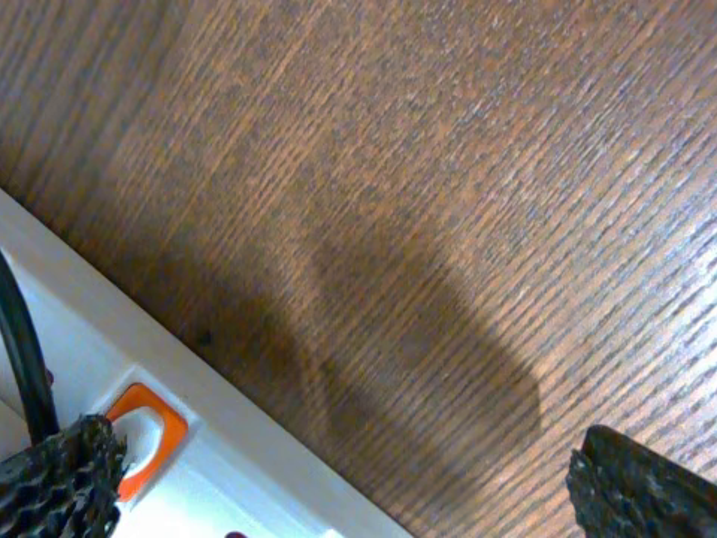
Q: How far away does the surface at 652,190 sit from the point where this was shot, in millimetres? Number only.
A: 95
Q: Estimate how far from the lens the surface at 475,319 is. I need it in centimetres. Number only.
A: 10.5
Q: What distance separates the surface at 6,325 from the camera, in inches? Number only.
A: 3.0
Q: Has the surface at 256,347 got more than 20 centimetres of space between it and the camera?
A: No.
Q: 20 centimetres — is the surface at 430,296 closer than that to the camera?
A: Yes.
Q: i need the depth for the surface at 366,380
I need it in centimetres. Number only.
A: 11.2
